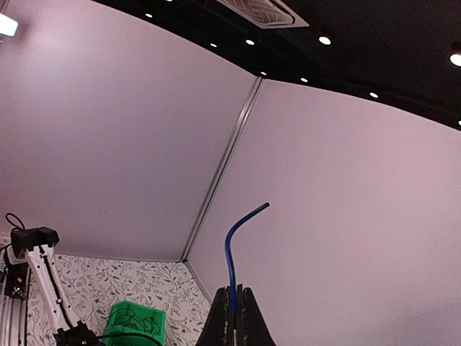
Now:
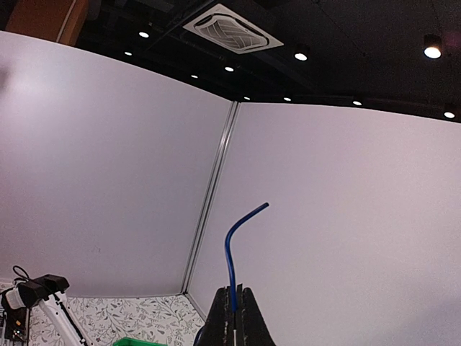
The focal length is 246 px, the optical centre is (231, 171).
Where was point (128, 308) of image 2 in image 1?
[128, 271]
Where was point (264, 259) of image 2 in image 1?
[269, 238]
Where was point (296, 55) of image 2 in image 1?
[320, 38]
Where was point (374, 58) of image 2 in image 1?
[397, 54]
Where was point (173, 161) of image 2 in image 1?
[190, 130]
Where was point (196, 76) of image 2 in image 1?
[215, 45]
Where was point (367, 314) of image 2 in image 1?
[362, 306]
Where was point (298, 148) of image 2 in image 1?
[318, 134]
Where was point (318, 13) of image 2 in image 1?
[347, 0]
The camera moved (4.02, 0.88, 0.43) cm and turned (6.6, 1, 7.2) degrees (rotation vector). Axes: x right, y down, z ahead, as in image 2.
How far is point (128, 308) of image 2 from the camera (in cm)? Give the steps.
In image 1: (128, 271)
Lens distortion: too large to triangulate
Estimated depth ≈ 84.1 cm
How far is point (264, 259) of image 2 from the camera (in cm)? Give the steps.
In image 1: (269, 238)
Lens distortion: too large to triangulate
Estimated depth ≈ 77.9 cm
